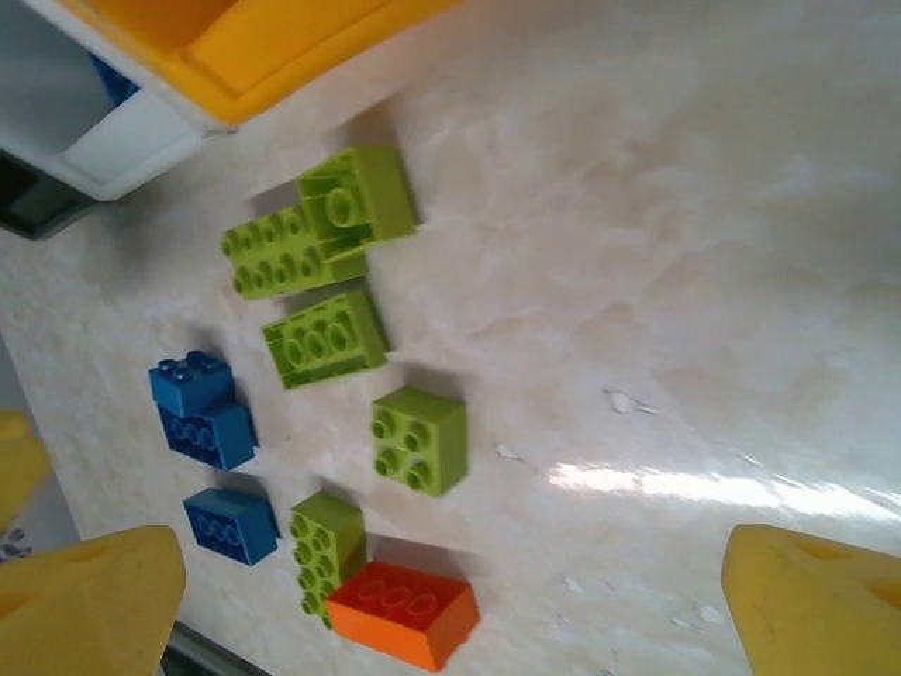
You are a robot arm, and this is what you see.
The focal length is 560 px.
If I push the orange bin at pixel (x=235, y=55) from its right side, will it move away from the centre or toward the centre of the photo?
away from the centre
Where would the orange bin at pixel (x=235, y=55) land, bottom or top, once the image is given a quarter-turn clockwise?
top
